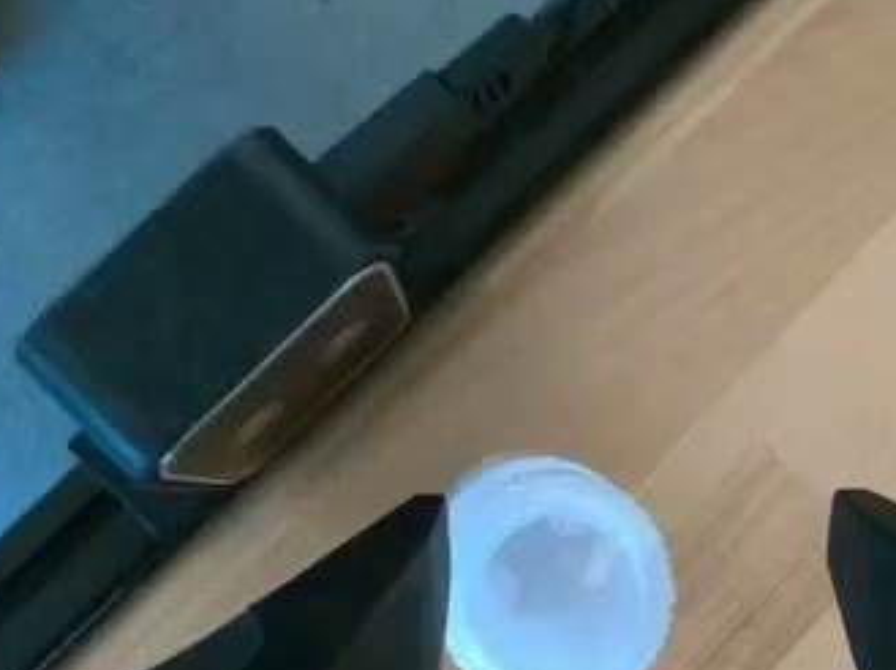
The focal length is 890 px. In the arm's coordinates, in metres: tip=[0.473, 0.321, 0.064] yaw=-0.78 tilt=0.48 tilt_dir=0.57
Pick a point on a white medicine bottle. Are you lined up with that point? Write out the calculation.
White medicine bottle: at (556, 589)
Going straight down, the gripper lands at: (642, 542)
Offset right in the picture ≈ -0.011 m
Offset up in the picture ≈ -0.006 m
Picture right, in the arm's axes = (cos(yaw), sin(yaw)) = (cos(-0.78), sin(-0.78)) = (0.711, -0.703)
Picture up, in the arm's axes = (-sin(yaw), cos(yaw)) = (0.703, 0.711)
Move = offset right × picture right + offset up × picture up = -0.011 × (0.711, -0.703) + (-0.006) × (0.703, 0.711) = (-0.012, 0.003) m
Goal = tip + move = (0.473, 0.321) + (-0.012, 0.003) = (0.461, 0.324) m
Distance to move = √((-0.012)² + 0.003²) = 0.012 m
Lined up (within 0.02 m)? 0.012 < 0.02, so yes
